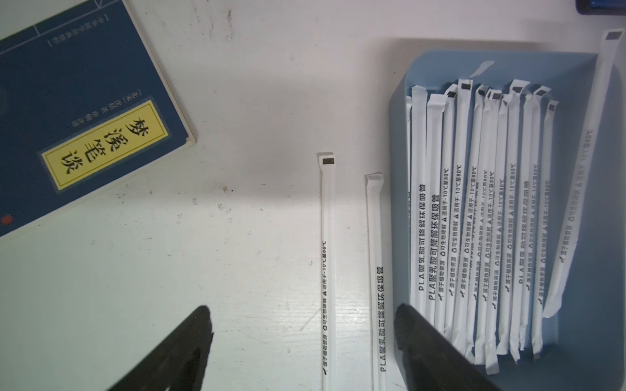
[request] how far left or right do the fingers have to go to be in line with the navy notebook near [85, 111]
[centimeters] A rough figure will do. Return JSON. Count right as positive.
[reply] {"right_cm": -18}
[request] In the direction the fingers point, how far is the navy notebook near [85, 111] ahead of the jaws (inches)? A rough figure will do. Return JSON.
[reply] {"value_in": 5}
